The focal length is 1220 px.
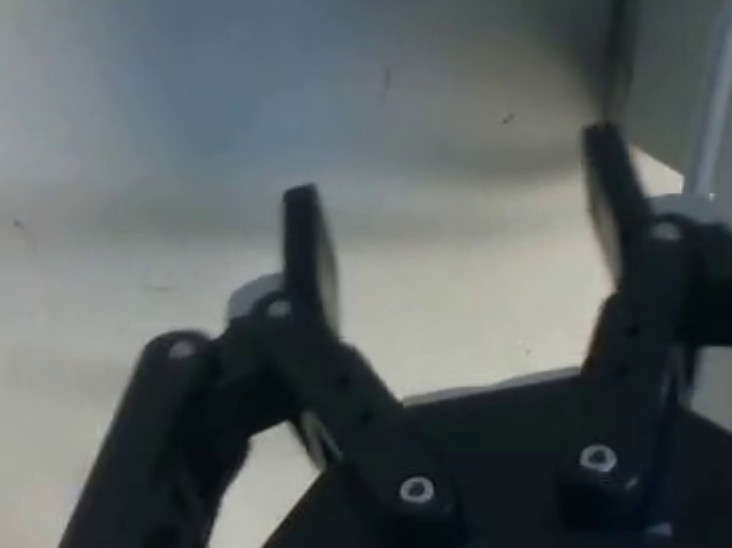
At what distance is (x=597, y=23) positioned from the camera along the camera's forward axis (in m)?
0.560

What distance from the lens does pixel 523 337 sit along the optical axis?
0.649 m

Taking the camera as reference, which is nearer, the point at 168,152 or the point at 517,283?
the point at 168,152

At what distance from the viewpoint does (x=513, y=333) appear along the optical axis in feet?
2.107

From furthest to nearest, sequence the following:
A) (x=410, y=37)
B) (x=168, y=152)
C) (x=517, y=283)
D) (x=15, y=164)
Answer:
1. (x=517, y=283)
2. (x=410, y=37)
3. (x=168, y=152)
4. (x=15, y=164)

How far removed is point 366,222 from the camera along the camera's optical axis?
1.767ft

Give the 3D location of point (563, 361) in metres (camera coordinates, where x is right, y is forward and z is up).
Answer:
(0.109, 0.683, -0.049)

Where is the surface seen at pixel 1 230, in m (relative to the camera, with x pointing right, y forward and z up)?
(-0.130, 0.435, 0.016)

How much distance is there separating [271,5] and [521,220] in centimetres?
19.4

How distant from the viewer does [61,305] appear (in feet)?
1.532

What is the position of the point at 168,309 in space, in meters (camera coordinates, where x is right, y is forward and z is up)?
(-0.081, 0.498, -0.014)

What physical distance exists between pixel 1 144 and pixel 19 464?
0.474 ft

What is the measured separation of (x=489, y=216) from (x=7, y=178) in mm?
241

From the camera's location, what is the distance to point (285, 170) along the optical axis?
498mm

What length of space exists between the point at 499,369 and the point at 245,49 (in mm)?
262

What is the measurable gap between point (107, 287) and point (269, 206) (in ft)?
0.244

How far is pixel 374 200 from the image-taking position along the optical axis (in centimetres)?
53.5

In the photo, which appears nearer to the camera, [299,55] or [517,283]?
[299,55]

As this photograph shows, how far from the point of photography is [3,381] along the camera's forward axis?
1.537 ft

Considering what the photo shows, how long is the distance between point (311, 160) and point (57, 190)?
0.360 ft

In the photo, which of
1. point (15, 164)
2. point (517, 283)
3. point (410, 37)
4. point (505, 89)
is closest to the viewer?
point (15, 164)

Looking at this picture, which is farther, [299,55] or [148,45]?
[299,55]

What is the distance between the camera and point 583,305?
0.665m
